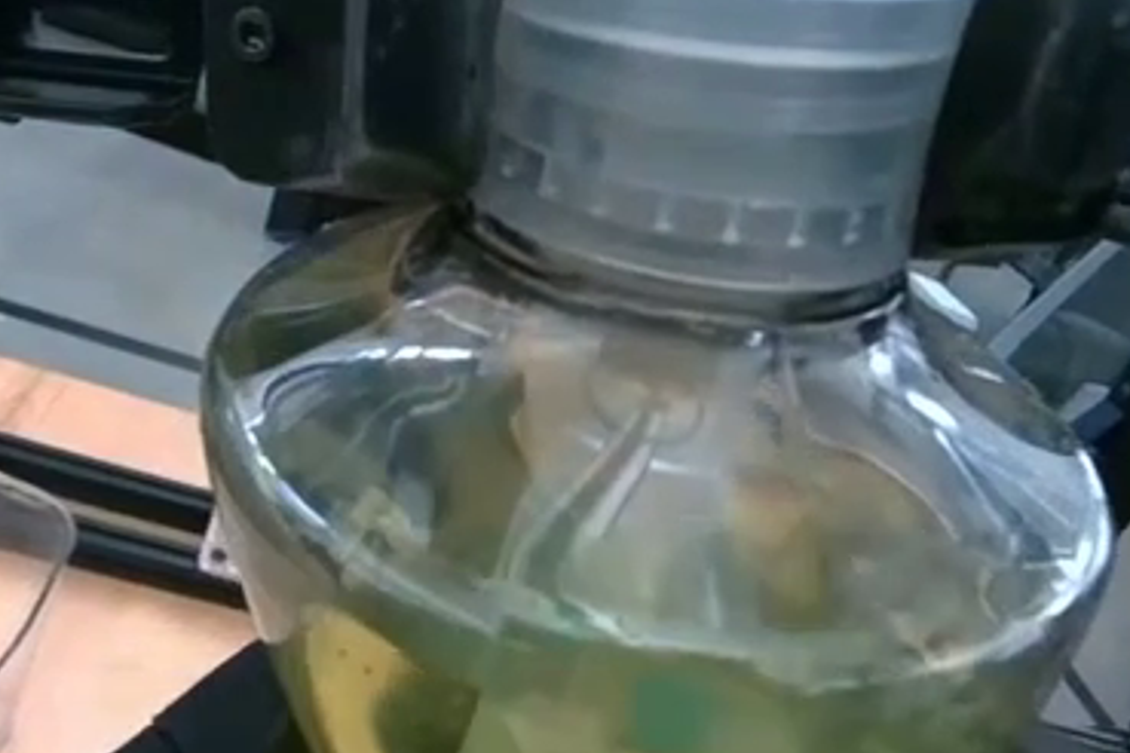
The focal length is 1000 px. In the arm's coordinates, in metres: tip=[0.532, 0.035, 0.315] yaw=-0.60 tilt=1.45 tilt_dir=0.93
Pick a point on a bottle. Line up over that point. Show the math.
Bottle: at (669, 534)
Where the gripper would land: below the picture
Offset right in the picture ≈ -0.007 m
Offset up in the picture ≈ -0.036 m, ignoring height (the point only appears above the landing spot because of the viewpoint)
Picture right, in the arm's axes = (cos(yaw), sin(yaw)) = (cos(-0.60), sin(-0.60)) = (0.825, -0.565)
Picture up, in the arm's axes = (-sin(yaw), cos(yaw)) = (0.565, 0.825)
Move = offset right × picture right + offset up × picture up = -0.007 × (0.825, -0.565) + (-0.036) × (0.565, 0.825) = (-0.026, -0.026) m
Target = tip + move = (0.532, 0.035) + (-0.026, -0.026) = (0.506, 0.009) m
Length of the move = √((-0.026)² + (-0.026)²) = 0.037 m
Already lined up (within 0.02 m)? 0.037 ≥ 0.02, so no
